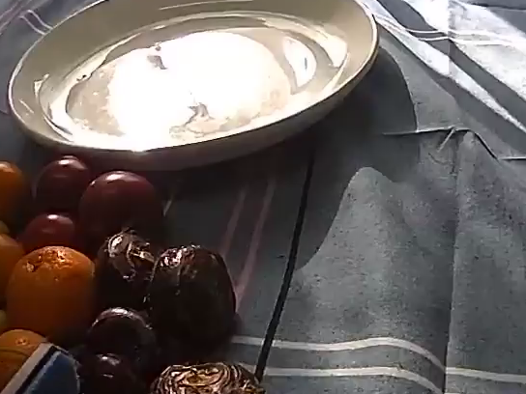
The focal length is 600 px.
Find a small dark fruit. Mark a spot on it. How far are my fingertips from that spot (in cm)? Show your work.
Where the fingertips would meet: pixel (325, 344), depth ≈ 12.9 cm
Small dark fruit: pixel (189, 283), depth ≈ 22.7 cm
Forward = object depth - fingertip depth = 22.7 - 12.9 = 9.8 cm
Right of the fingertips ≈ -5.2 cm
Down from the fingertips ≈ 0.4 cm
Total distance = √(forward² + right² + down²) = √(9.8² + (-5.2)² + 0.4²) = 11.1 cm
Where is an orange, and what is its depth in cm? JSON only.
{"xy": [50, 292], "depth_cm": 22.9}
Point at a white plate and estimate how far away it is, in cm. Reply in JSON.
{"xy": [217, 65], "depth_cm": 41.9}
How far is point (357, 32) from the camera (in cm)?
41.0
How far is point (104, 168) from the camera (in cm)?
30.7
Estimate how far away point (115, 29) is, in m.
0.46
